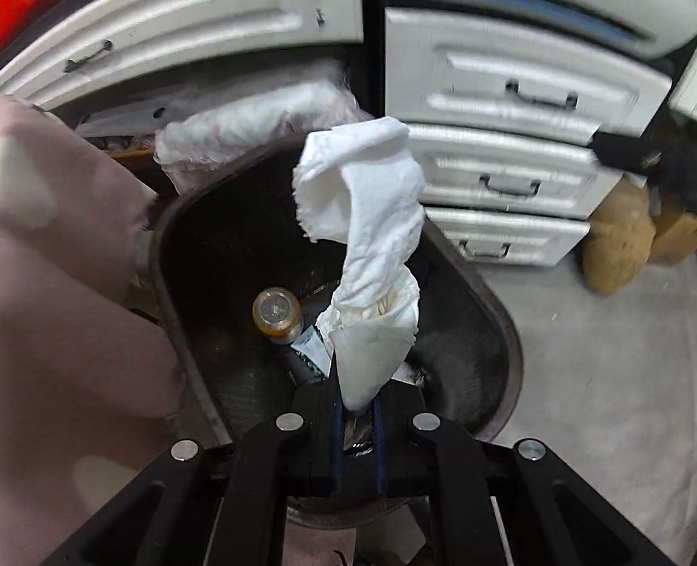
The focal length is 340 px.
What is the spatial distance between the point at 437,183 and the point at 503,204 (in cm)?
13.9

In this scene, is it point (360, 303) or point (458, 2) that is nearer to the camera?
point (360, 303)

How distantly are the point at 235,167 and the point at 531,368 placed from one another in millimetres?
738

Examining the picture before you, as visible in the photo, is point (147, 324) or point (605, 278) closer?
point (147, 324)

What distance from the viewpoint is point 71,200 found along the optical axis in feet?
0.535

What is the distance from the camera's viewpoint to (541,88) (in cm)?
33.9

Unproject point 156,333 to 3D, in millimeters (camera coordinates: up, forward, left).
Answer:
(-35, 206, 132)

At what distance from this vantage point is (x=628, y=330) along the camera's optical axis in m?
0.697

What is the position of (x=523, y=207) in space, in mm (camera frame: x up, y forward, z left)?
(138, 556, -322)

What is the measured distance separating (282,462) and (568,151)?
558 mm

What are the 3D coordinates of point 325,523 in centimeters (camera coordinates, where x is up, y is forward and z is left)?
(-14.5, 16.7, 1.5)

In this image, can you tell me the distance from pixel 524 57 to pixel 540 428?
72.9cm

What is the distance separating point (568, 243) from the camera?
61.1 centimetres

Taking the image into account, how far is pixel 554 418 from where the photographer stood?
641 mm

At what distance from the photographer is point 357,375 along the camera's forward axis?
0.311 ft

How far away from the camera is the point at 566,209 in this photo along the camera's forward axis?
1.767ft

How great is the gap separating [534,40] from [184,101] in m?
0.563

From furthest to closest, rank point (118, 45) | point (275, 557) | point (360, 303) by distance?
point (118, 45), point (360, 303), point (275, 557)

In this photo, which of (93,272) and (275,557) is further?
(93,272)

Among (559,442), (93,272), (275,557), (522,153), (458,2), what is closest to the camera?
(275,557)

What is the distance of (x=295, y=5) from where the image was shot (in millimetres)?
277

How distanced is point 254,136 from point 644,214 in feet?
2.824

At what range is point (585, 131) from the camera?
0.384 meters
